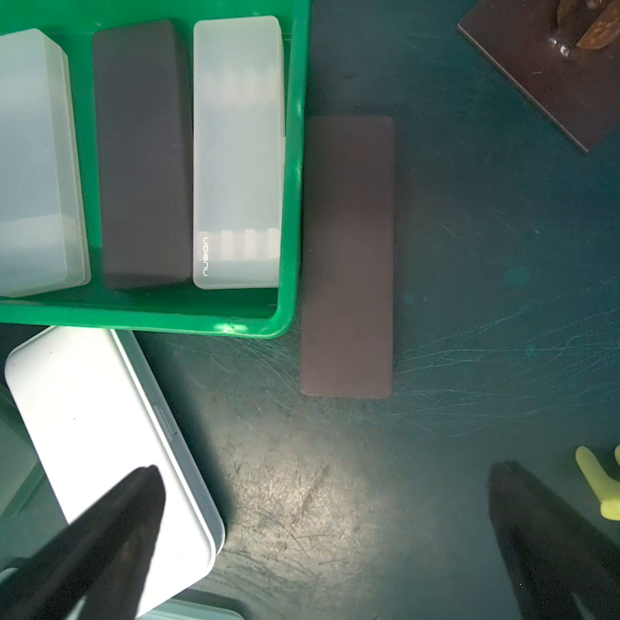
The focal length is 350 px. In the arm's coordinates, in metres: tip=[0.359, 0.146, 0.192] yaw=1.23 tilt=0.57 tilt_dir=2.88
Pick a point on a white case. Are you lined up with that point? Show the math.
White case: pixel (79, 377)
Going straight down, the gripper lands at: (332, 397)
Error right in the picture ≈ -0.187 m
Error up in the picture ≈ 0.010 m
Picture right, in the arm's axes = (cos(yaw), sin(yaw)) = (cos(1.23), sin(1.23)) = (0.334, 0.942)
Picture up, in the arm's axes = (-sin(yaw), cos(yaw)) = (-0.942, 0.334)
Move = error right × picture right + error up × picture up = -0.187 × (0.334, 0.942) + 0.010 × (-0.942, 0.334) = (-0.072, -0.173) m
Goal = tip + move = (0.359, 0.146) + (-0.072, -0.173) = (0.287, -0.027) m
Distance to move = √((-0.072)² + (-0.173)²) = 0.187 m
Lined up (within 0.02 m)? 0.187 ≥ 0.02, so no
